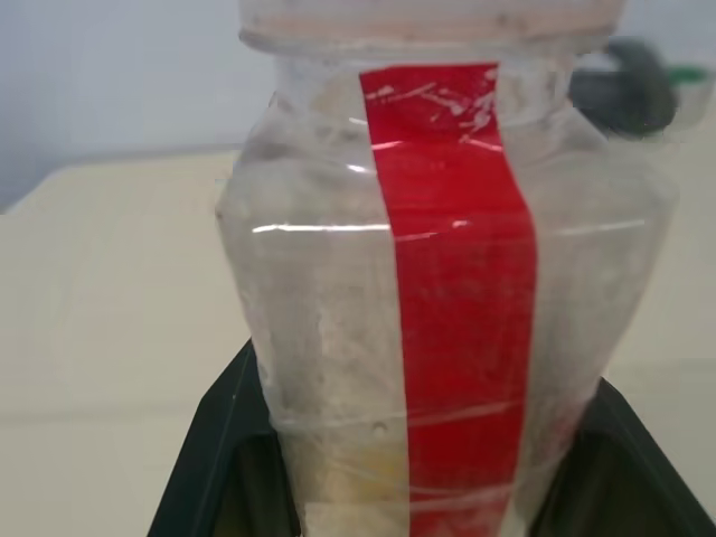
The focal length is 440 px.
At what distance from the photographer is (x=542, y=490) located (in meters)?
0.07

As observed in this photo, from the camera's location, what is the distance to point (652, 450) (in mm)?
66

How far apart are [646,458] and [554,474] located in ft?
0.04

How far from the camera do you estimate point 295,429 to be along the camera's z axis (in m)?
0.07

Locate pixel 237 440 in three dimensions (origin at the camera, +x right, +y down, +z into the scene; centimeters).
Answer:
(-1.6, 2.3, 6.0)

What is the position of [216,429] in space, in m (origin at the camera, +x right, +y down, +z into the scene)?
(-0.020, 0.023, 0.063)

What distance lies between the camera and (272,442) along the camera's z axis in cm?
6.2

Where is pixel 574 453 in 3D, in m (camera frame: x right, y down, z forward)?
(0.032, 0.027, 0.064)

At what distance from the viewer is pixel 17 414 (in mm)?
240

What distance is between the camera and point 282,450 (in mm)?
65

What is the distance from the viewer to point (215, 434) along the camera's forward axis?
0.203 ft

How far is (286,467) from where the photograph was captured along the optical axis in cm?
6.6

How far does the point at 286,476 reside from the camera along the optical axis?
0.219 feet
